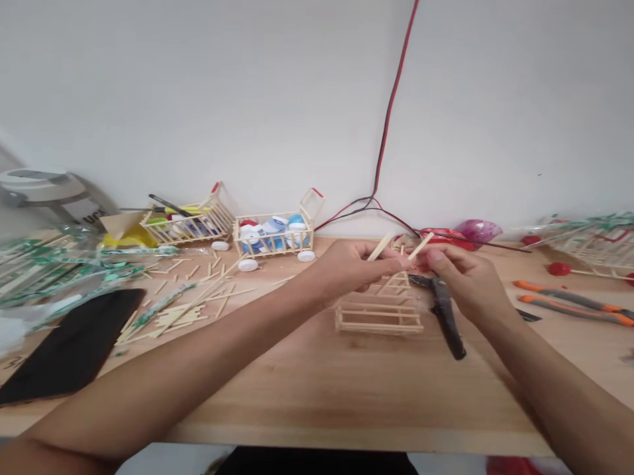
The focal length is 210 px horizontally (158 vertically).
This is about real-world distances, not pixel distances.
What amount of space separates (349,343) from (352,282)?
0.533ft

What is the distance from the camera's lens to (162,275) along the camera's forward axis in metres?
0.387

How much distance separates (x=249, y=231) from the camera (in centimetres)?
37.3

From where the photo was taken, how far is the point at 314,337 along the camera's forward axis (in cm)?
28.2

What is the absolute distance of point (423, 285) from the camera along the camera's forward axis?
0.349 meters

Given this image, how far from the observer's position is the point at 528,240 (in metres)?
0.447

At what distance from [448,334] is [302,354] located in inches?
7.73

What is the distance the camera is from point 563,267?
14.04 inches

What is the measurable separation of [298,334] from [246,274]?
164 millimetres

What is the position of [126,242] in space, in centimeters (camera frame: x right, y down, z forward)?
(-34.2, 1.2, 39.4)

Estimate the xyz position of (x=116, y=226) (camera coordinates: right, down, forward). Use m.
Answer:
(-0.345, -0.026, 0.378)

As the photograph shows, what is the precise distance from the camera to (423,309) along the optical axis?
31.6 cm

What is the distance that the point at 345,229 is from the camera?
1.646 feet

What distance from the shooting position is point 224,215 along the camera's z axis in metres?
0.416

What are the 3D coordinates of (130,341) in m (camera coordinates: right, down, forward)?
(-0.238, 0.176, 0.280)

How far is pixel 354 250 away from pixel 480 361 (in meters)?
0.249
